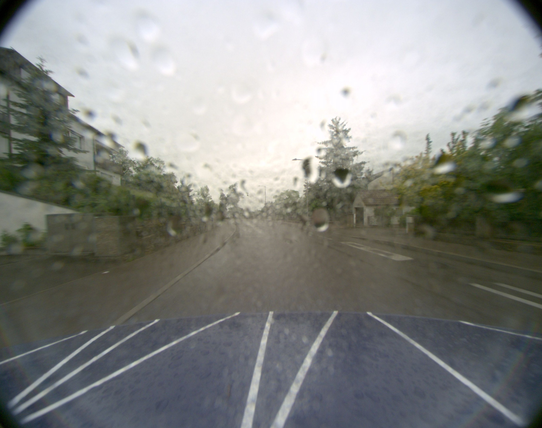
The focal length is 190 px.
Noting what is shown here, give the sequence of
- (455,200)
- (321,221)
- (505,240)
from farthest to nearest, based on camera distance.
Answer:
(321,221) > (455,200) > (505,240)

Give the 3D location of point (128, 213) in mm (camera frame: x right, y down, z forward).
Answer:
(-5556, -84, 7377)

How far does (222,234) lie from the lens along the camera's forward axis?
16.4 metres

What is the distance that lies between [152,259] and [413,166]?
1281 centimetres

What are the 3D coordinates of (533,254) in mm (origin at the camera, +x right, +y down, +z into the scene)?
(7751, 1150, 5647)

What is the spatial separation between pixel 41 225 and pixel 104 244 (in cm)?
278

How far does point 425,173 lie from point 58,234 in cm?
1441

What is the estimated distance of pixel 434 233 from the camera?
9.40m

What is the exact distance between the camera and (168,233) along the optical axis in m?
9.53

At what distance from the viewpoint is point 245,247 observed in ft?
33.7

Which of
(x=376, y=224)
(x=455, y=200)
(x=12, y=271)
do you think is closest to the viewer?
(x=12, y=271)

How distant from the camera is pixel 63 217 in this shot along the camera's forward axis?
6801mm

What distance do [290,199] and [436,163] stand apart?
37025mm

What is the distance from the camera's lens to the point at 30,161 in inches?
317

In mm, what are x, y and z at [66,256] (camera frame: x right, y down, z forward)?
(-6325, 1250, 5862)

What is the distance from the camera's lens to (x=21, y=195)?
6.42 metres

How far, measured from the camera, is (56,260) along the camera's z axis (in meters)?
5.84

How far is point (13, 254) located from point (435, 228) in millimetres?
16300

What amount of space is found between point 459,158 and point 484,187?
1.64 m

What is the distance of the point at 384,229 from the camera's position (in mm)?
16879

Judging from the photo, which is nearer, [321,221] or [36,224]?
[36,224]

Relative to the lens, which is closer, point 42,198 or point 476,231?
point 42,198

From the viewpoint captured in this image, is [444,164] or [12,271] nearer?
[12,271]
